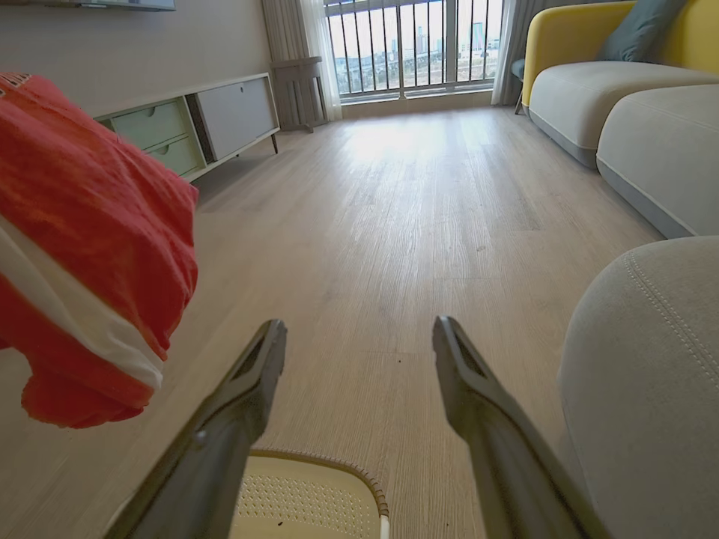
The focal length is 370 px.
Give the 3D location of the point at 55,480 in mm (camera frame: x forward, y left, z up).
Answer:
(642, 549, -382)

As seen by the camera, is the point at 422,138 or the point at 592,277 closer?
the point at 592,277

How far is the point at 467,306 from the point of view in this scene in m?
0.916

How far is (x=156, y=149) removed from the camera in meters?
1.497

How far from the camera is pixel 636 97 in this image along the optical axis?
118.8 cm

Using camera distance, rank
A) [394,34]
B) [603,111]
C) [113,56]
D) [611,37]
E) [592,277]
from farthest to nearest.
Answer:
[394,34], [611,37], [113,56], [603,111], [592,277]

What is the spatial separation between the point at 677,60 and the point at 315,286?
6.712 feet

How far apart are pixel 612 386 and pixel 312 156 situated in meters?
2.281

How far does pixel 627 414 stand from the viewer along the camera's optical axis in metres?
0.349

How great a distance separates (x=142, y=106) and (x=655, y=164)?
1.738m

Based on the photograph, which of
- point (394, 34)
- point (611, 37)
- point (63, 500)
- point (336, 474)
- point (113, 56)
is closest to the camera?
point (336, 474)

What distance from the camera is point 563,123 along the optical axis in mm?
1744

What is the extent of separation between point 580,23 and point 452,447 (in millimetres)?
2630

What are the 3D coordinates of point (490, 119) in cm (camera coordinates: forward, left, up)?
(274.4, -97.0, 111.5)

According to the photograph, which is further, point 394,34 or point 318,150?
point 394,34

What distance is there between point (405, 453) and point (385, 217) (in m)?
0.982

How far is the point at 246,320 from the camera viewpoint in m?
0.989

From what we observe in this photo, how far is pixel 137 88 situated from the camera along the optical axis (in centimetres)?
173.2

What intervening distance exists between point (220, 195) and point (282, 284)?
42.95 inches

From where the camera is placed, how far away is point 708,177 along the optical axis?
811 mm

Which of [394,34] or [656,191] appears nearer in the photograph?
[656,191]

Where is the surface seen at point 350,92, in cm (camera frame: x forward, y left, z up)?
(360.6, 9.2, 173.4)

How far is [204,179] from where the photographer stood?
2290mm
